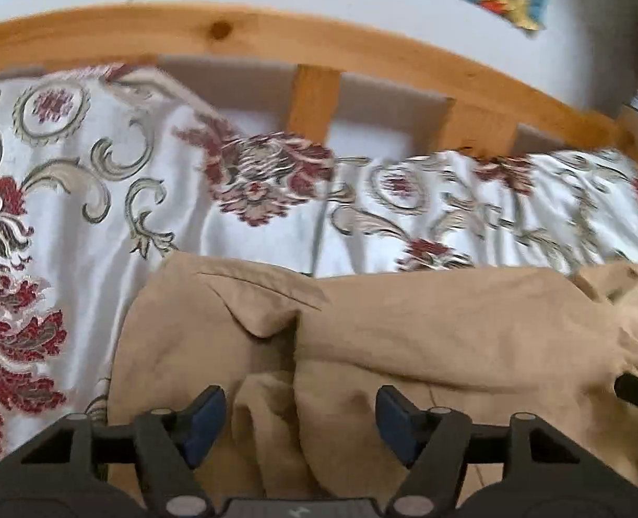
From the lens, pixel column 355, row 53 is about 36.8 cm away.
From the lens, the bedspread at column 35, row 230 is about 19.5 cm away.
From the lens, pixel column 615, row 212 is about 36.5 cm away.
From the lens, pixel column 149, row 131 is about 29.1 cm away.
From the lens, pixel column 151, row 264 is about 23.8 cm away.
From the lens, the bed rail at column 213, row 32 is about 31.7 cm away.
